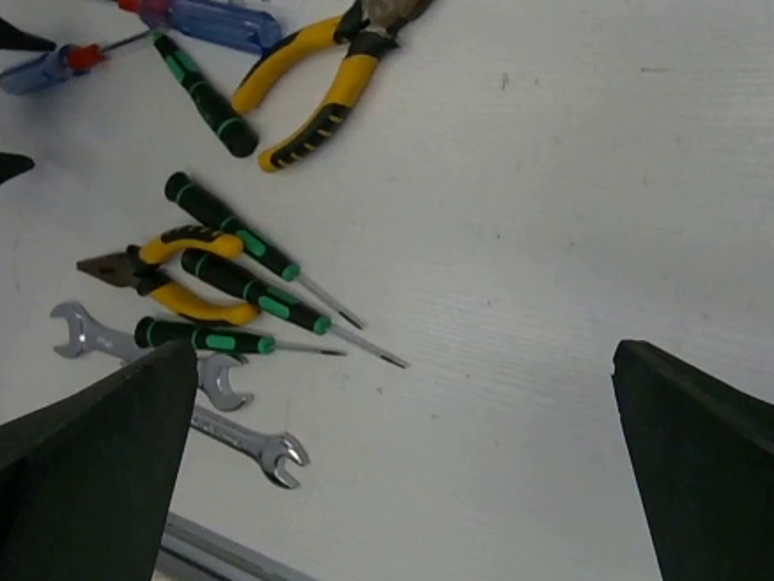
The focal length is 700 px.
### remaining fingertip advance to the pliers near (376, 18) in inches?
Approx. 8.4 in.

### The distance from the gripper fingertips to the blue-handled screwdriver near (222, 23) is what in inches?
Approx. 10.9 in.

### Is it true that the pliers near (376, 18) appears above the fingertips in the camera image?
Yes.

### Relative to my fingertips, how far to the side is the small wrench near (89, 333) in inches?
Left: 8.2 in.

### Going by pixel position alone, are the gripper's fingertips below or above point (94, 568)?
Above.

